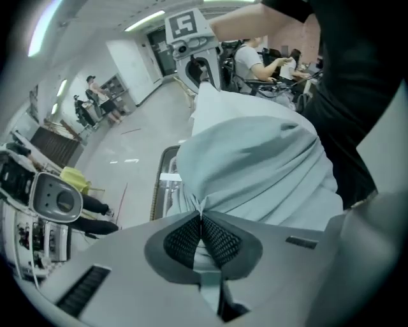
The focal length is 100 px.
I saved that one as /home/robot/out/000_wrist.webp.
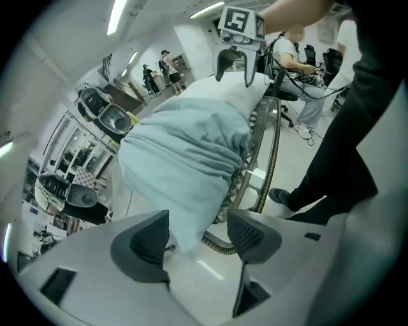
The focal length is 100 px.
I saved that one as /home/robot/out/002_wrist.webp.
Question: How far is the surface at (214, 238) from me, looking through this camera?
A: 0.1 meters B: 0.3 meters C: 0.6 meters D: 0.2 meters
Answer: D

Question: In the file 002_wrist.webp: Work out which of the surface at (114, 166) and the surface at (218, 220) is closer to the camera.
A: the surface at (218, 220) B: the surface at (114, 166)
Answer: A

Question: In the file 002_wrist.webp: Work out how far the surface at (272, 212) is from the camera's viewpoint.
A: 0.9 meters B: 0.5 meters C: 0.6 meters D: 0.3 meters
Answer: C

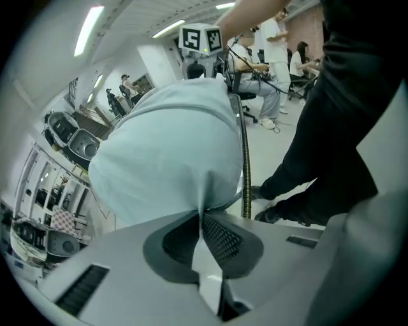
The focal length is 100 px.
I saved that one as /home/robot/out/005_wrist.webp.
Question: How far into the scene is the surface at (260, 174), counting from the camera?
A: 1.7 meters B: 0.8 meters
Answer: B

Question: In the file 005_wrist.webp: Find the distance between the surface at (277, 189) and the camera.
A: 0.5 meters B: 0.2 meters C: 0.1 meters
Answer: A

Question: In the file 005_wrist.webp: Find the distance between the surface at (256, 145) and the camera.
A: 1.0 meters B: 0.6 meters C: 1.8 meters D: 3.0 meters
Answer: A

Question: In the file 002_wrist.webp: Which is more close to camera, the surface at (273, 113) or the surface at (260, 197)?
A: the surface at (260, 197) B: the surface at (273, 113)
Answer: A

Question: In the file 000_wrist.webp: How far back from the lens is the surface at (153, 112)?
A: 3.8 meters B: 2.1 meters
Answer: B

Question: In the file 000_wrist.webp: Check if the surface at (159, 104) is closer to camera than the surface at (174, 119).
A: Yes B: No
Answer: B

